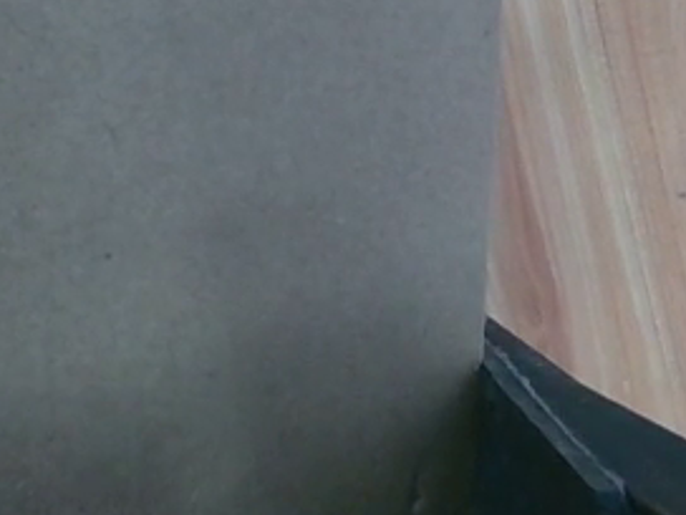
Operator: Now find how far the spot at (598, 200) is from the spot at (394, 387). Use mm.
Robot: 211
Operator: Please compute the straight-line distance between the spot at (679, 64) and the spot at (296, 102). Use mm.
Robot: 228
Operator: Now find how far the spot at (76, 513) is from the spot at (553, 412). Use mm.
Robot: 44
Operator: Is the gap between the camera and the spot at (553, 412) smaller than 60 mm?
Robot: no
Operator: which one closer to camera, the spot at (679, 64) or the spot at (76, 513)?
Robot: spot at (76, 513)
Operator: what is distance of the spot at (598, 200) to the camera
Use mm.
Robot: 306
Operator: Depth reading at the spot at (377, 443) (mm)?
Robot: 107
